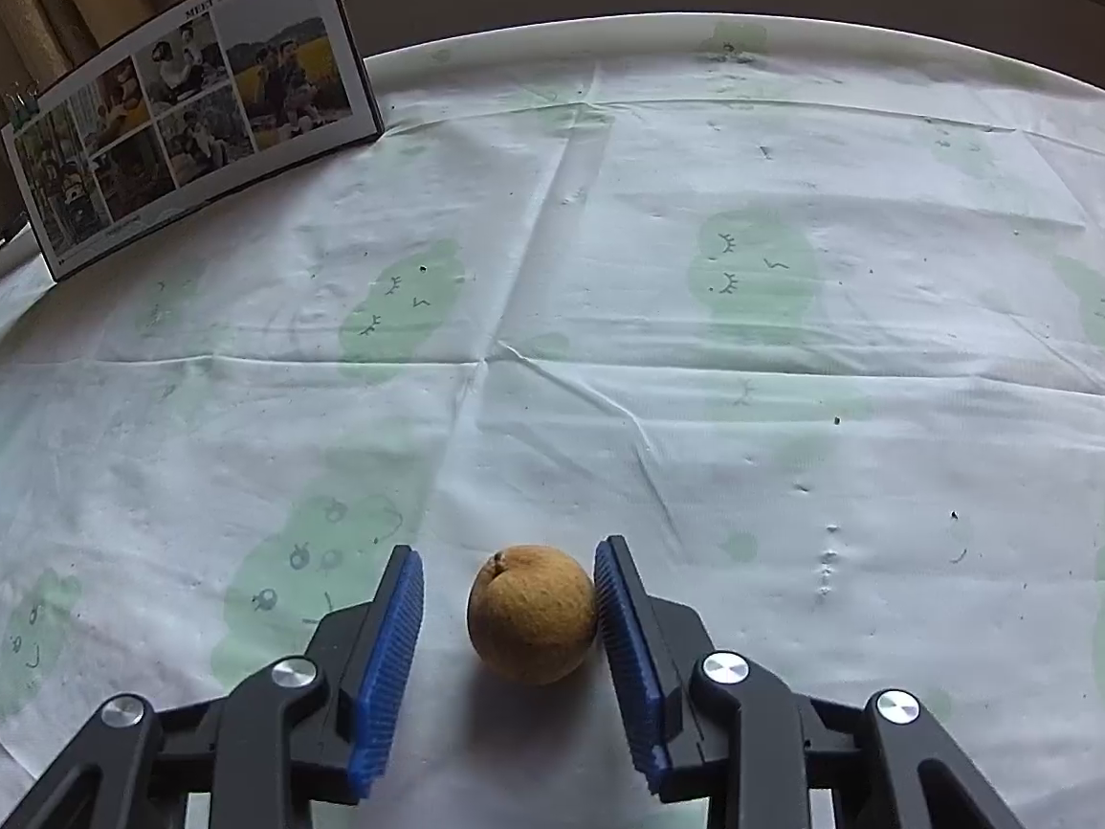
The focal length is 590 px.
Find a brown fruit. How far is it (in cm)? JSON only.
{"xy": [531, 615], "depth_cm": 10.1}
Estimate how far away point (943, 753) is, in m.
0.051
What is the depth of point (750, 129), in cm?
23.7
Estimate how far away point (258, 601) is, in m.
0.142
